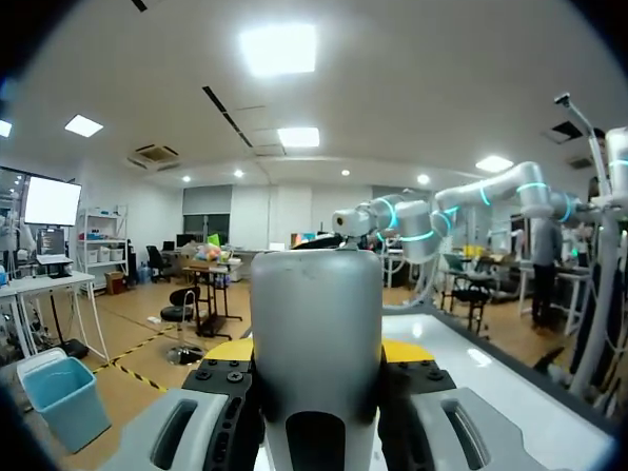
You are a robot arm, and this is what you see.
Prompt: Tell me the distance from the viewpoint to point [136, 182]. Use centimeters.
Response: 382.9

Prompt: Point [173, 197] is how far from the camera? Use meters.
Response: 5.129

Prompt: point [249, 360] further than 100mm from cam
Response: No.

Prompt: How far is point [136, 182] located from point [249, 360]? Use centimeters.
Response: 568.5

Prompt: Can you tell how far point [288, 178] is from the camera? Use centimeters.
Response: 513.6

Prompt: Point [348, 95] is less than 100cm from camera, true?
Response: No.

